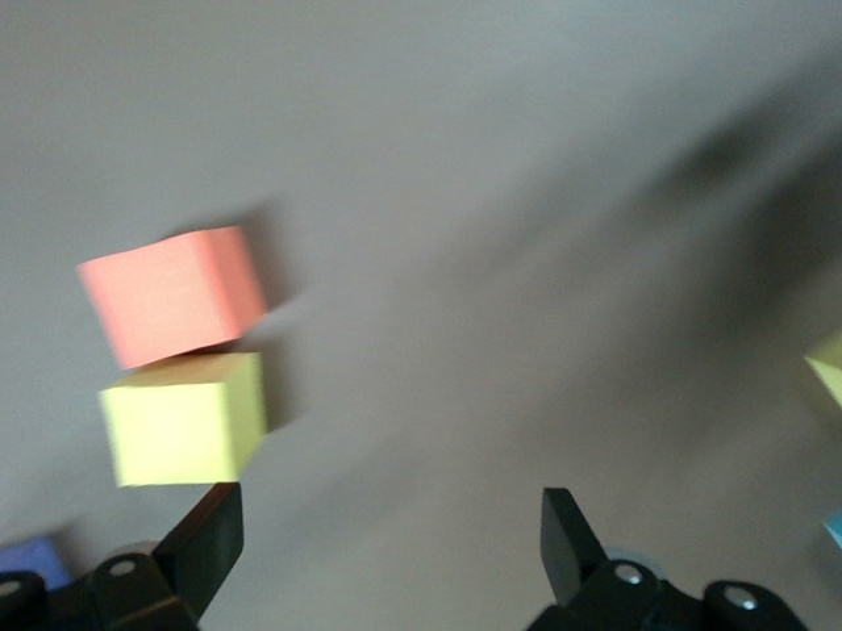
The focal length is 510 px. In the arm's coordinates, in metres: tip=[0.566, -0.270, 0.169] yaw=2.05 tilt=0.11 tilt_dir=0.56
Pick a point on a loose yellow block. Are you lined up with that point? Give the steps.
Loose yellow block: at (186, 417)
Spot straight below the gripper: (406, 363)
Offset right in the picture ≈ -0.120 m
Offset up in the picture ≈ -0.011 m
Picture right, in the arm's axes = (cos(yaw), sin(yaw)) = (cos(2.05), sin(2.05)) = (-0.461, 0.887)
Picture up, in the arm's axes = (-sin(yaw), cos(yaw)) = (-0.887, -0.461)
Move = offset right × picture right + offset up × picture up = -0.120 × (-0.461, 0.887) + (-0.011) × (-0.887, -0.461) = (0.065, -0.101) m
New position = tip + move = (0.566, -0.270) + (0.065, -0.101) = (0.631, -0.371) m
Distance to move = √(0.065² + (-0.101)²) = 0.120 m
Lined up (within 0.02 m)? 0.120 ≥ 0.02, so no
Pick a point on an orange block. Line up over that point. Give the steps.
Orange block: at (171, 297)
Spot straight below the gripper: (406, 363)
Offset right in the picture ≈ -0.119 m
Offset up in the picture ≈ 0.056 m
Picture right, in the arm's axes = (cos(yaw), sin(yaw)) = (cos(2.05), sin(2.05)) = (-0.461, 0.887)
Picture up, in the arm's axes = (-sin(yaw), cos(yaw)) = (-0.887, -0.461)
Move = offset right × picture right + offset up × picture up = -0.119 × (-0.461, 0.887) + 0.056 × (-0.887, -0.461) = (0.005, -0.131) m
New position = tip + move = (0.566, -0.270) + (0.005, -0.131) = (0.571, -0.401) m
Distance to move = √(0.005² + (-0.131)²) = 0.131 m
Lined up before the move (within 0.02 m)? 0.131 ≥ 0.02, so no
